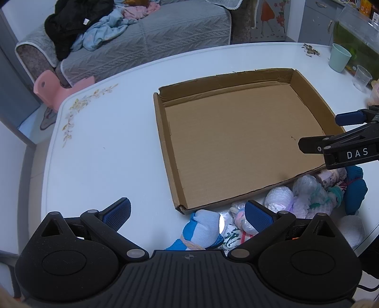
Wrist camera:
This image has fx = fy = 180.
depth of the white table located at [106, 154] The depth is 12.4 inches.
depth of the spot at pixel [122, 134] The depth is 13.1 inches.
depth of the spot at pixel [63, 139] The depth is 14.0 inches.
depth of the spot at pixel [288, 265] The depth is 1.9 inches.
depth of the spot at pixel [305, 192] The depth is 7.7 inches.
